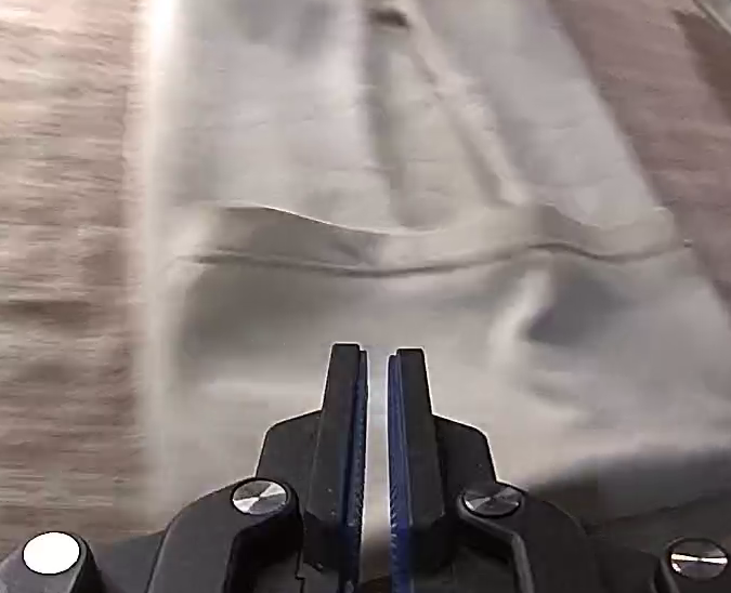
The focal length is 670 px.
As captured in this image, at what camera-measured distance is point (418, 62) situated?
285mm

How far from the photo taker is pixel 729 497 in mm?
205

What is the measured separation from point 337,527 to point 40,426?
0.370 feet

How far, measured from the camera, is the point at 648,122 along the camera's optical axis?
0.324m

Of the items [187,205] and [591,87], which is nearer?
[187,205]

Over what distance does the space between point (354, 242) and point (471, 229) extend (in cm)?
4.4

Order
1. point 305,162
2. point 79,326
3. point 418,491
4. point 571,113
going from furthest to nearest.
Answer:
point 571,113, point 305,162, point 79,326, point 418,491

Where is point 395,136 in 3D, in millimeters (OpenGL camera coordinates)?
(12, 63, -257)

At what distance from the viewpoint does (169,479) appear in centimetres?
16.0

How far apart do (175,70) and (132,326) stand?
4.41 inches

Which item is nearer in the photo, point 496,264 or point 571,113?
point 496,264

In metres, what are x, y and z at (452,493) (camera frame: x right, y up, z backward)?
(0.012, -0.028, -0.089)

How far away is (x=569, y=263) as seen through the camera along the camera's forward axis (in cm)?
23.1

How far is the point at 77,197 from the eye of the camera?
0.665ft

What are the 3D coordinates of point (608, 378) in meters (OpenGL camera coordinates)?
(0.080, -0.029, -0.212)

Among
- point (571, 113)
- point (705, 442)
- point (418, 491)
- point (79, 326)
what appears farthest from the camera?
point (571, 113)

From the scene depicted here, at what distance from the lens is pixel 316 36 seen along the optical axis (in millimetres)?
279

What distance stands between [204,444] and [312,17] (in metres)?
0.203

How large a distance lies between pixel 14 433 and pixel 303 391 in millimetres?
82

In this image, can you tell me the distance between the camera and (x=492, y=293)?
0.725 feet

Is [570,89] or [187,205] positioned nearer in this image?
[187,205]

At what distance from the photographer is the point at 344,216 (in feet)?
0.737
